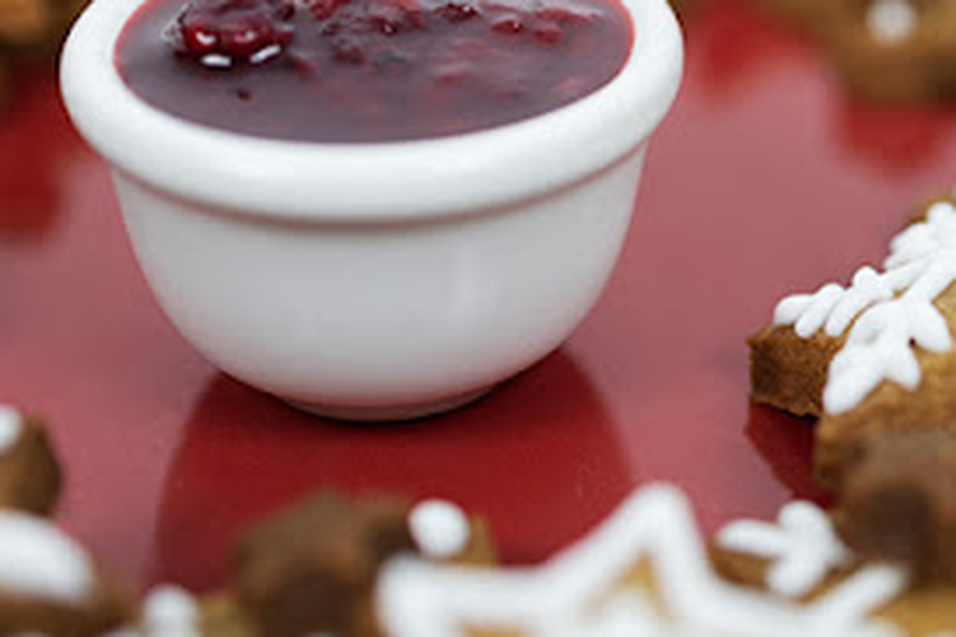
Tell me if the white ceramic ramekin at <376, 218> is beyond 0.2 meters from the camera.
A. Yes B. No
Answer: A
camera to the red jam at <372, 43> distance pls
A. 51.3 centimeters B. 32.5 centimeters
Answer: B
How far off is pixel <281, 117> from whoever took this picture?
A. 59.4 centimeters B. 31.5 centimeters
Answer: B
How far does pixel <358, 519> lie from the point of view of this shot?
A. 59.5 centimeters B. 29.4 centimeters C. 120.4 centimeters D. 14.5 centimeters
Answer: B
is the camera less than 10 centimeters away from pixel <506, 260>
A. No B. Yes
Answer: A
